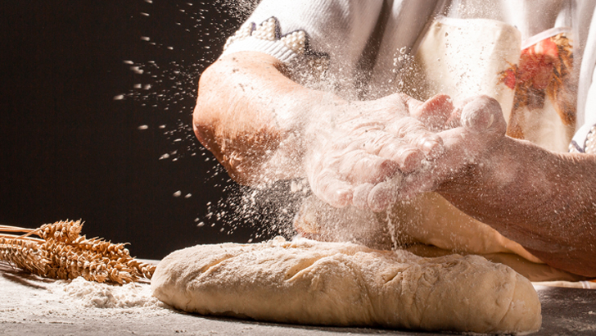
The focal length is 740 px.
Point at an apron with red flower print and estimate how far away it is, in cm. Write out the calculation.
Position in the image: (501, 75)
Edges: (419, 44), (575, 103)
Apparent size = sqrt((575 - 419)**2 + (103 - 44)**2) = 167 px
True size ~ 23.0 cm
Depth = focal length * true size / apparent size = 740 * 23.0 / 167 = 101.9 cm
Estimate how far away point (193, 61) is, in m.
1.38
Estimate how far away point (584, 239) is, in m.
0.92
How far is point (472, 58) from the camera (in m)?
1.03
